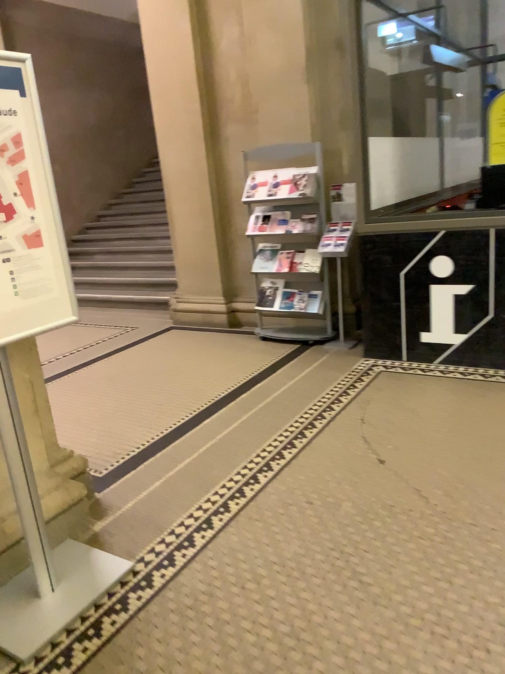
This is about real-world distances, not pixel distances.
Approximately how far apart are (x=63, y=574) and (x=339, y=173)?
3.71 metres

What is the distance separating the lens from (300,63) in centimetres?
443

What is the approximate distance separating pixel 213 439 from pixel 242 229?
2398 mm

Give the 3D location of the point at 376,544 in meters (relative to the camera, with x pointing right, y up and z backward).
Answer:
(0.47, -0.81, -2.09)

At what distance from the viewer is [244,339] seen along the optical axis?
4938 millimetres

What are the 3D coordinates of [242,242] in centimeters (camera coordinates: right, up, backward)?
(-8, 78, -495)

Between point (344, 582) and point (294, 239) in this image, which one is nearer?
point (344, 582)

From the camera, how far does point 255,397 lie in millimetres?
3633

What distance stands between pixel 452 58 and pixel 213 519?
3.87 metres

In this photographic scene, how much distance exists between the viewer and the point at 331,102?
4.49m

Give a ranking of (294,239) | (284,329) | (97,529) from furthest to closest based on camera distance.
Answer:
1. (284,329)
2. (294,239)
3. (97,529)

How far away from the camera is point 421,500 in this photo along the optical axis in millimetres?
2340

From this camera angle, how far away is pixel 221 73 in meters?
4.97

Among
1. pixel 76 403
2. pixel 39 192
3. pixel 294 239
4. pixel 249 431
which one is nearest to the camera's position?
pixel 39 192

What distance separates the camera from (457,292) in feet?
12.0

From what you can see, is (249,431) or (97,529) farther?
(249,431)

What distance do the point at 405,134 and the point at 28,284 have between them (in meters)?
4.01

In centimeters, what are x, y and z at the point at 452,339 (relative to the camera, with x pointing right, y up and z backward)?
(135, -7, -375)

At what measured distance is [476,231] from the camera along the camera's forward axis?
3.55 meters

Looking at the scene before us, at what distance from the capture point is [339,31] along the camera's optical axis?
158 inches

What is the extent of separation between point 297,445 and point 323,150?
2699 mm

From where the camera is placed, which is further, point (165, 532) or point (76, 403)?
point (76, 403)

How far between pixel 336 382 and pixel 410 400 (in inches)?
22.3
